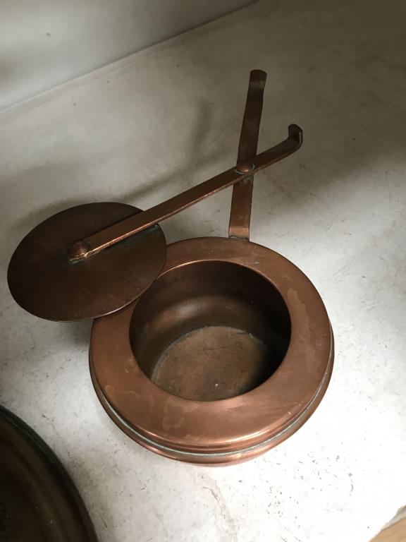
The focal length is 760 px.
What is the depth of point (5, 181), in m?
0.433
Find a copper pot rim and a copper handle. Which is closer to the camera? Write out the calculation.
Copper pot rim: at (227, 413), depth ≈ 28.2 cm
Copper handle: at (182, 200), depth ≈ 33.1 cm
Comparison: 28.2 < 33.1
Answer: copper pot rim
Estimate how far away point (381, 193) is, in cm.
41.2
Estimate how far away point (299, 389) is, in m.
0.287
